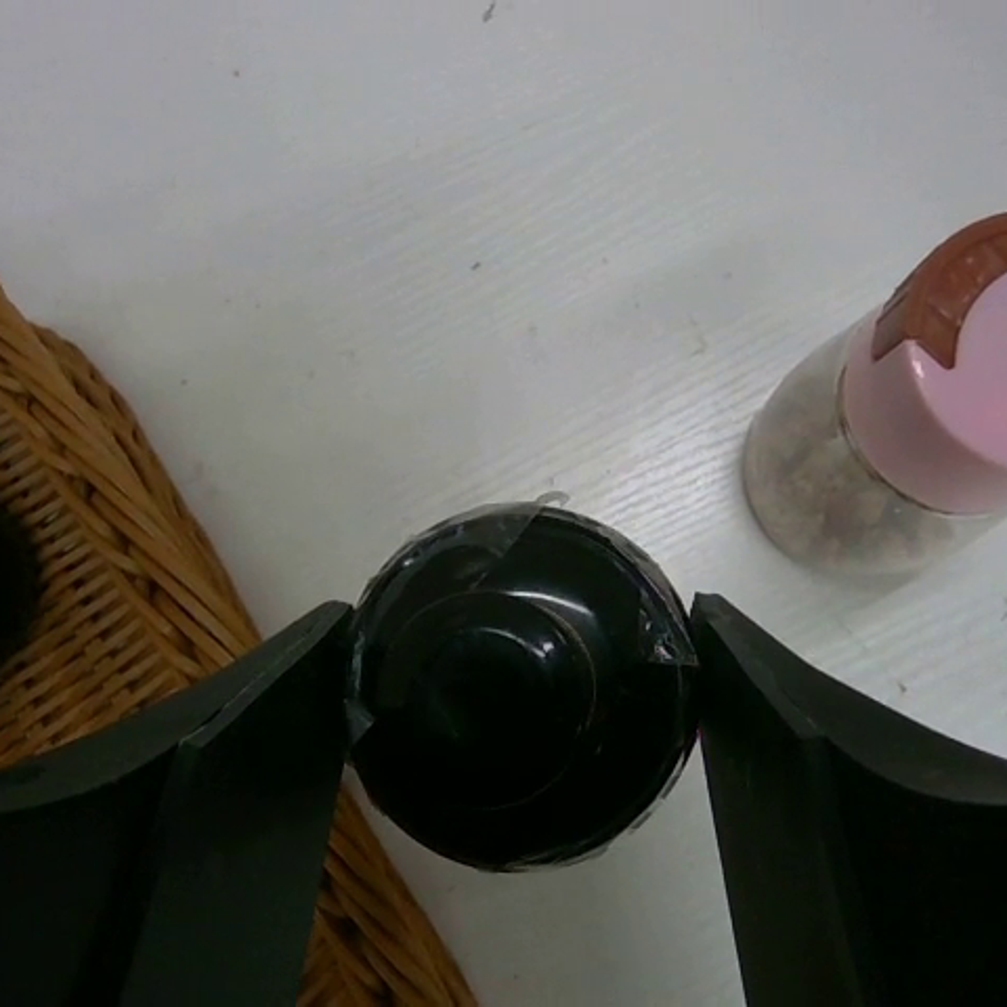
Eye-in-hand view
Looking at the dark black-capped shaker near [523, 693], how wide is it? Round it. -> about 2 inches
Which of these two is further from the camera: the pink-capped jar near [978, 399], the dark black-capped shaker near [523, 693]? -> the pink-capped jar
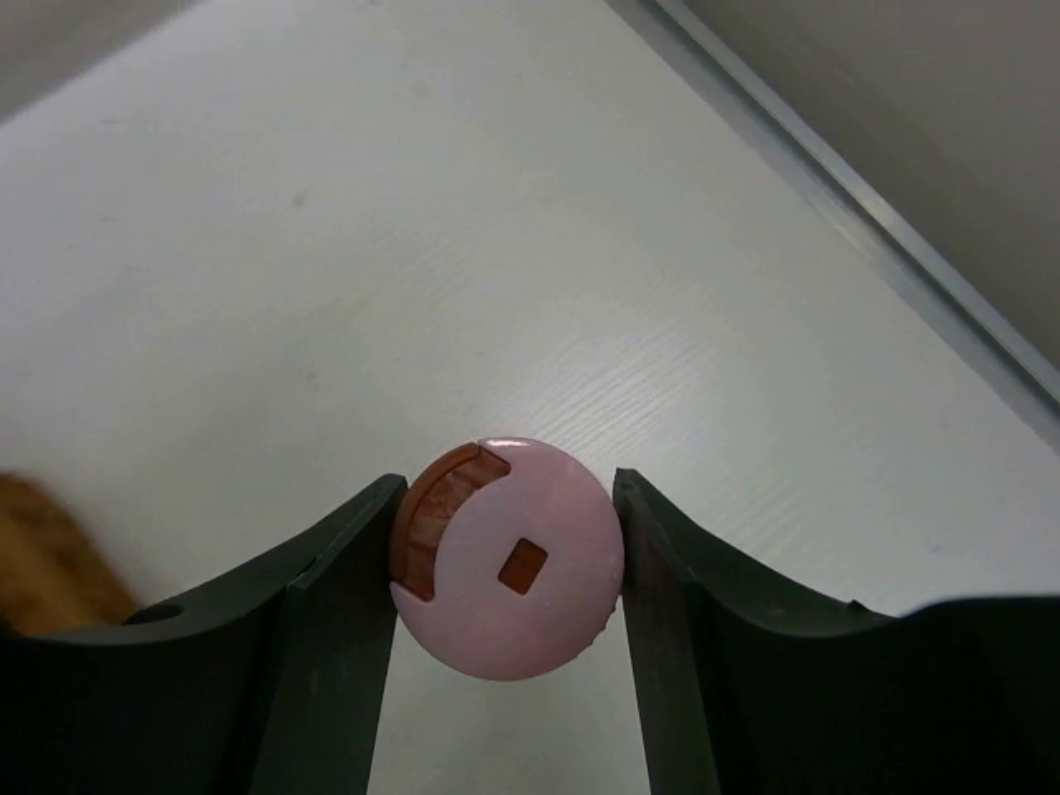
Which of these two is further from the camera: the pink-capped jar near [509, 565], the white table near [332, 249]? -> the white table
